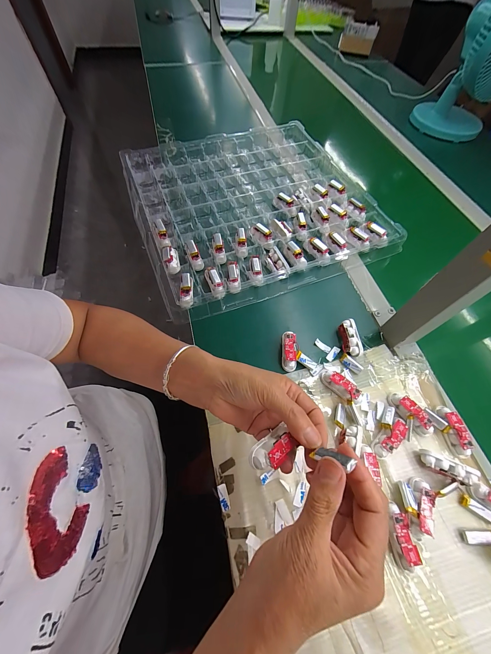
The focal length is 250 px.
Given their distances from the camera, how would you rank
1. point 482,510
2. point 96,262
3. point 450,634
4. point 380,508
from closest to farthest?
point 380,508 < point 450,634 < point 482,510 < point 96,262

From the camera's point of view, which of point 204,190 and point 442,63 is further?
point 442,63

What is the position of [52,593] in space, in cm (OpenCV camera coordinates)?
(-15.2, 21.0, 19.3)

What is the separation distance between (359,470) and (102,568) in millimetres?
305

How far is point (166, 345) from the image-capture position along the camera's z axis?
283 millimetres

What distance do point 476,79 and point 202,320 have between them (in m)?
0.874

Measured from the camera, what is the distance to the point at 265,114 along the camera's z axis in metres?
0.800

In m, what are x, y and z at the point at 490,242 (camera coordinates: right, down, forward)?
(0.235, -0.081, 0.235)

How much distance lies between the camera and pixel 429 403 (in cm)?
34.7

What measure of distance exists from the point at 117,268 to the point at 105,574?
154.0 centimetres

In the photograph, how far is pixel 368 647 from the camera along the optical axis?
235mm

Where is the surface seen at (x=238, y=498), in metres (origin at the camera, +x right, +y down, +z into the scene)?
(-0.008, 0.201, 0.287)

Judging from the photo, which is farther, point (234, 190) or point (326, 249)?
point (234, 190)

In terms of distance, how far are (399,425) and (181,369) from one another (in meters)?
0.283

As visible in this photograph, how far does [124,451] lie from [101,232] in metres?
1.671

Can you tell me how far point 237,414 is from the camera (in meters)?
0.253

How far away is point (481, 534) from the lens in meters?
0.275

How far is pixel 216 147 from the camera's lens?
61.2 cm

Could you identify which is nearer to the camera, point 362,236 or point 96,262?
point 362,236

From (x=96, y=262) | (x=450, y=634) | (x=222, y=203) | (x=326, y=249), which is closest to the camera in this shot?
(x=450, y=634)

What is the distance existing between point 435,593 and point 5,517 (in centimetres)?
40.2

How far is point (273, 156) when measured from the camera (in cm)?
61.5

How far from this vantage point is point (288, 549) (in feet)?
0.534
